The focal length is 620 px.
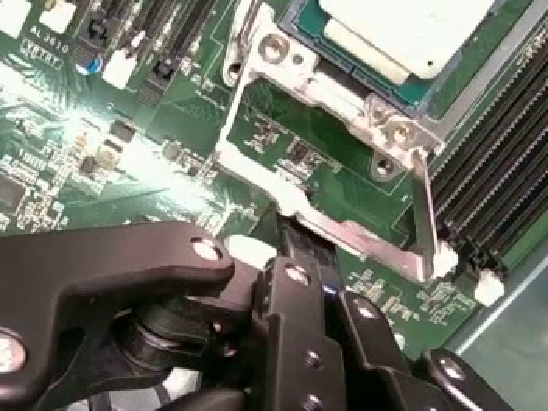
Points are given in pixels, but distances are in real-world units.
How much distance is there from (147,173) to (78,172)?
0.022 meters

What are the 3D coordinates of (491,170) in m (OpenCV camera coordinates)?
(0.069, -0.011, 0.202)

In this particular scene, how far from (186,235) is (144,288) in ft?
0.063

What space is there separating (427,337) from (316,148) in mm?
85

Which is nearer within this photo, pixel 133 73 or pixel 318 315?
pixel 318 315

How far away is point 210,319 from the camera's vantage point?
11.4cm

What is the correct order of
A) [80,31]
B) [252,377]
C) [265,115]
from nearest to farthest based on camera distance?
[252,377] → [80,31] → [265,115]

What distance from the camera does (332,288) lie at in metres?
0.140

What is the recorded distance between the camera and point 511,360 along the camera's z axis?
0.201 m

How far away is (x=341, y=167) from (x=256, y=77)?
0.040 meters

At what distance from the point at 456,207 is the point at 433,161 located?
0.018 metres

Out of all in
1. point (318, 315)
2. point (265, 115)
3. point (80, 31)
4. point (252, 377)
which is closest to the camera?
point (252, 377)

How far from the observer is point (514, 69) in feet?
0.631

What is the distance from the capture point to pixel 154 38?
0.181m

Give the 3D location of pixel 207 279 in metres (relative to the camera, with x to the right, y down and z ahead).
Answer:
(-0.012, 0.013, 0.111)

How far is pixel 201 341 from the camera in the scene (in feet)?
0.374

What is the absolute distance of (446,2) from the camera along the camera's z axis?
6.97 inches

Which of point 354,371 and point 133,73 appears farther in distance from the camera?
point 133,73

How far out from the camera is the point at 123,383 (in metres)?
0.107

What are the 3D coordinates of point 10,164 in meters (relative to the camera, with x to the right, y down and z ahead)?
(-0.085, -0.013, 0.197)

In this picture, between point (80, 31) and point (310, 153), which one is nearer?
point (80, 31)

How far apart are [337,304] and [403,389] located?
3.4cm

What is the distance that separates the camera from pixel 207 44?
18.6 cm
